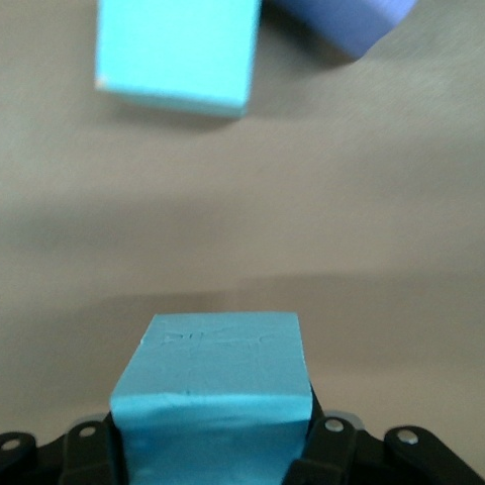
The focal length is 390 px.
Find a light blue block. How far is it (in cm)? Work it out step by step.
Location: (212, 396)
Opposite edges: (110, 398), (311, 398)
Size in pixels = 311 - 110 = 201 px
Real size: about 5.7 cm
Distance from the camera = focal length * real size / size in pixels = 390 * 5.7 / 201 = 11.1 cm
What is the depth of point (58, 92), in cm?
21.0
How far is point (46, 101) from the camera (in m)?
0.21
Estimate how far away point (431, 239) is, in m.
0.23
